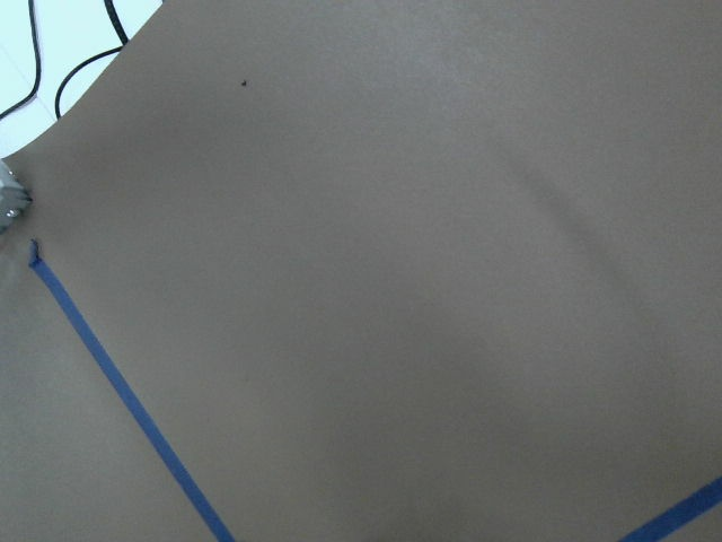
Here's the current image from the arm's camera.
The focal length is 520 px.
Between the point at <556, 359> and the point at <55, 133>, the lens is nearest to the point at <556, 359>.
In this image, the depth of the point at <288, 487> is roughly 30.0 cm.
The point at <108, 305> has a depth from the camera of 33.3 cm.
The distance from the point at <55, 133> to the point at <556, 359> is 33.9 cm.
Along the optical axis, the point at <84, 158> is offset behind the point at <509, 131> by 7.1 cm.
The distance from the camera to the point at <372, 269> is 28.5 cm.
